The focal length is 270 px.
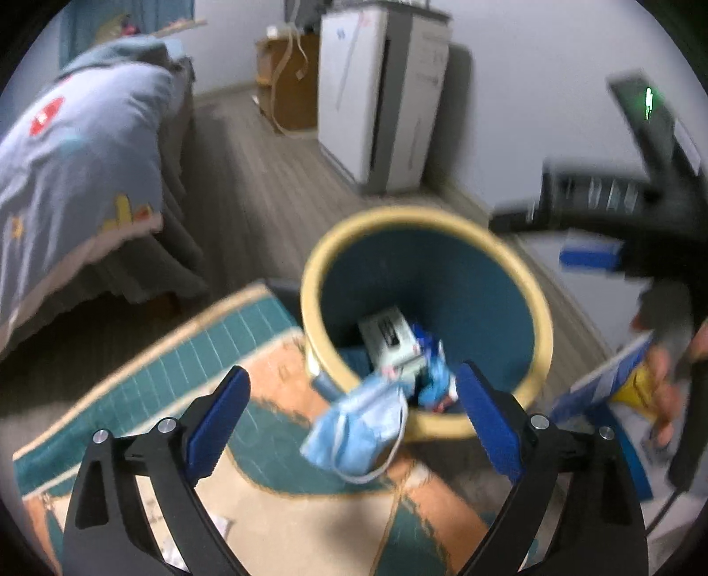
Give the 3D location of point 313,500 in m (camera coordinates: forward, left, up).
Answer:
(0.161, 0.031, -0.157)

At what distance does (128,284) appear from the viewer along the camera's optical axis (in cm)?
33.4

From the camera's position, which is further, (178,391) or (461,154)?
(461,154)

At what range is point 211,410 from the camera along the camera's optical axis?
0.248ft

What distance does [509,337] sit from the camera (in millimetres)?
288

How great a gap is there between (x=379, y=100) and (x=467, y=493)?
2.834 ft

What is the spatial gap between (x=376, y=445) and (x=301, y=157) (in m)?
1.033

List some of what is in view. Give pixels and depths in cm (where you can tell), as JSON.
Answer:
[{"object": "rug", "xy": [213, 355], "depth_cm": 22.3}, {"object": "white box", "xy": [390, 337], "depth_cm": 40.0}, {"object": "face mask", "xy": [361, 426], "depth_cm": 16.1}, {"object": "blue-and-yellow package", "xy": [620, 381]}, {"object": "trash bin", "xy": [542, 319], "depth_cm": 24.1}]

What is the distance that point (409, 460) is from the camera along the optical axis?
0.601 feet

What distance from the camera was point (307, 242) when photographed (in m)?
0.659

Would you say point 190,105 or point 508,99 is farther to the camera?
point 190,105

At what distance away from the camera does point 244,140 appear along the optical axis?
3.505ft

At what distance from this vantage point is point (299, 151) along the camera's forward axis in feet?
3.233

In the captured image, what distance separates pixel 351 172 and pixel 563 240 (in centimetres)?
63.0

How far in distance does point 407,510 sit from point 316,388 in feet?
0.409

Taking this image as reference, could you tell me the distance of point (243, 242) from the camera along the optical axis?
0.647 metres

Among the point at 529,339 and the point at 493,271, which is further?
the point at 493,271

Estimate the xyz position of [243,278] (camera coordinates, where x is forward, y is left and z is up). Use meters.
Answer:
(0.575, 0.249, 0.032)
